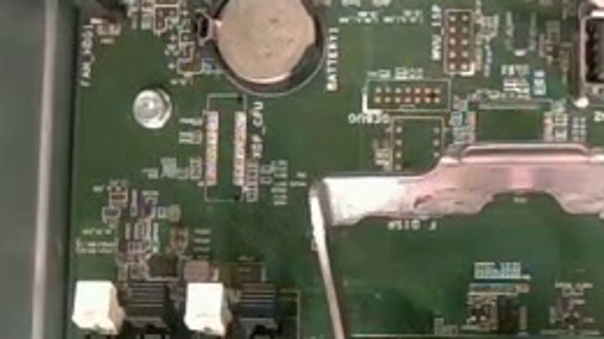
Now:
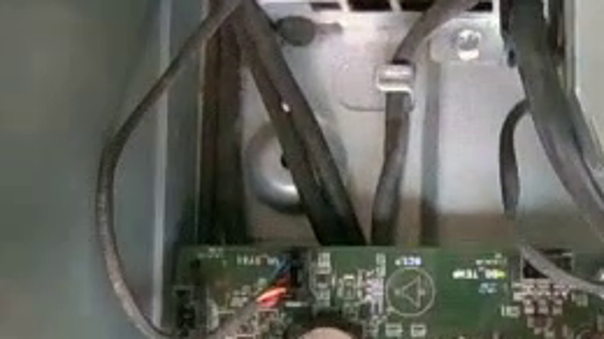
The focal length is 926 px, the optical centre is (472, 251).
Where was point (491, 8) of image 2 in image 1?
out of view
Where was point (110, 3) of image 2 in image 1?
out of view
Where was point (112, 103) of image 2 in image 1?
out of view
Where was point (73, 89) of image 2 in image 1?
out of view
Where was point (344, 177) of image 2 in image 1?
out of view
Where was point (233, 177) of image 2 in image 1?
out of view
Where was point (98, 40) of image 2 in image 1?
out of view
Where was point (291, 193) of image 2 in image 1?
out of view
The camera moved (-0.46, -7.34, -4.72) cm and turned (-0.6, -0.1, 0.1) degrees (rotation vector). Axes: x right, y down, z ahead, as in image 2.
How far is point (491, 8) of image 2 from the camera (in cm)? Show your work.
In image 1: out of view, so can't triangulate
Depth ≈ 24.4 cm
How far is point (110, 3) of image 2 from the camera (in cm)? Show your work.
In image 1: out of view, so can't triangulate
Depth ≈ 20.1 cm
